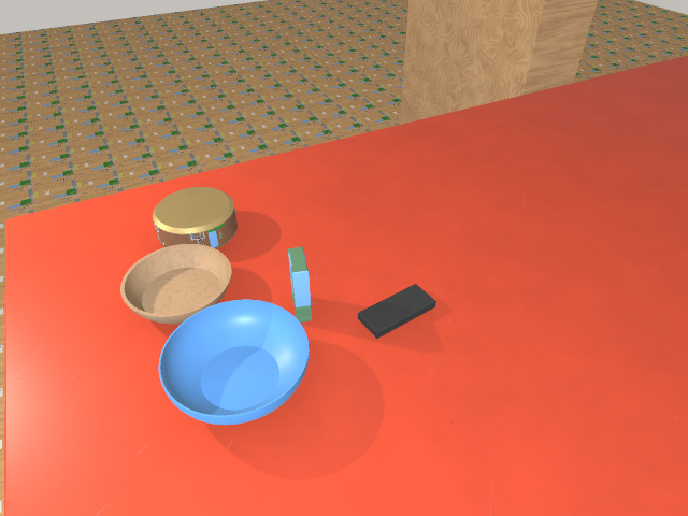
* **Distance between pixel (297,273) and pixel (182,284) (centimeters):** 13.8
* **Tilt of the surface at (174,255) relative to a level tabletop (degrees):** 65
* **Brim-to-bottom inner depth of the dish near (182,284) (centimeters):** 1.9
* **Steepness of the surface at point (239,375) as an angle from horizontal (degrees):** 0
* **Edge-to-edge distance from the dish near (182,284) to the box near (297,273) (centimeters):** 5.6
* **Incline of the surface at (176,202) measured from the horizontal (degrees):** 0
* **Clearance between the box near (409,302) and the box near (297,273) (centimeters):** 4.2
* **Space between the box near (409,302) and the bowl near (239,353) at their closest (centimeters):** 6.2
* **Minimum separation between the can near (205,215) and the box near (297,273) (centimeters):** 10.9
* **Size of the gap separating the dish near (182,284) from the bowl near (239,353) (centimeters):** 1.2
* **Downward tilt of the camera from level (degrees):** 40
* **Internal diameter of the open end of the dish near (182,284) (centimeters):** 9.3
